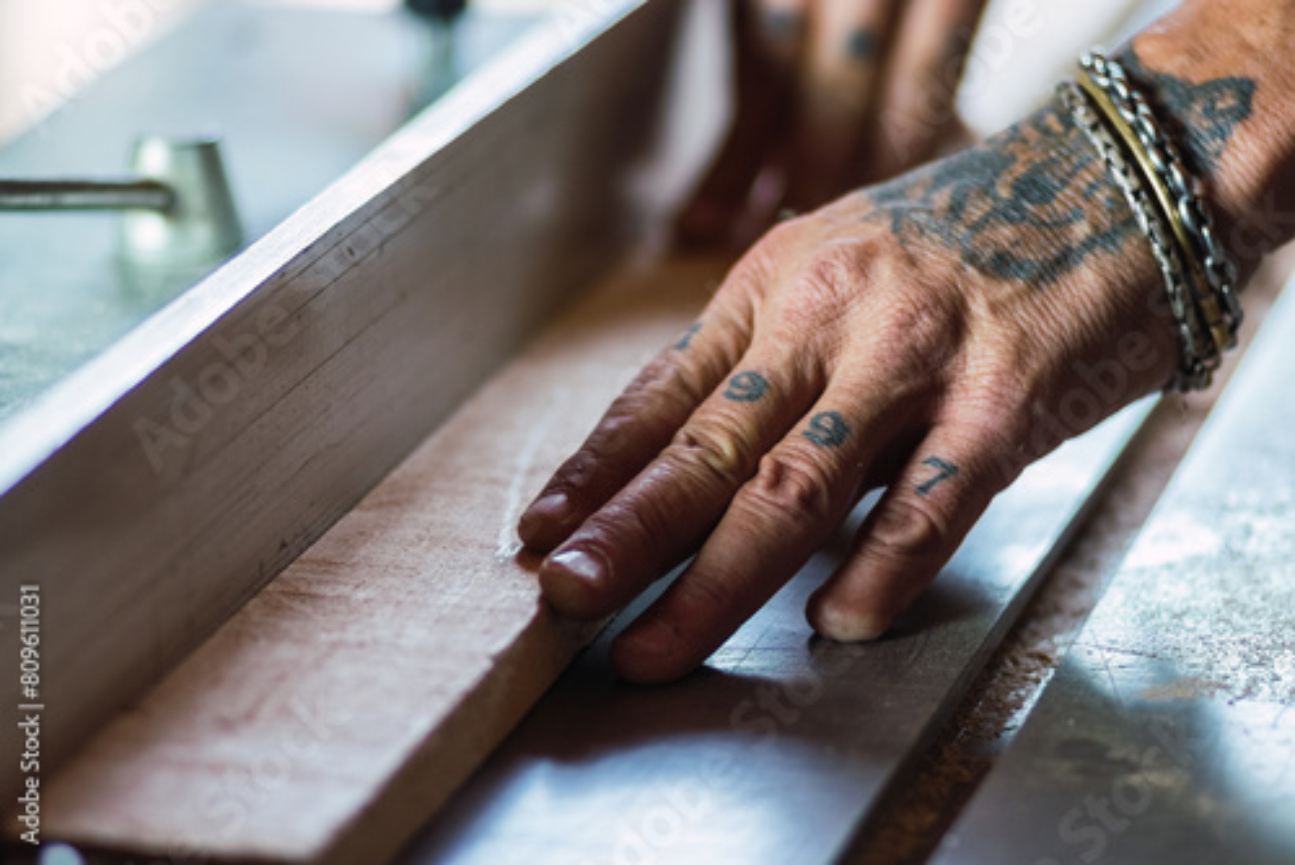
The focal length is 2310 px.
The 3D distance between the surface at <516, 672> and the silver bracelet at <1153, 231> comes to 16.7cm.
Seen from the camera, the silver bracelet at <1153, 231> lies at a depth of 48.2cm.
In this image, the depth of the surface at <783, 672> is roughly 43.3cm.
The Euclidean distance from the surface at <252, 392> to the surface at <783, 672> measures 11.2cm.
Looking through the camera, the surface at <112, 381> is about 40.1cm away.
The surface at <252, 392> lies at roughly 42.7cm from the camera.
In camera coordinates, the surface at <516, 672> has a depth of 41.9cm.
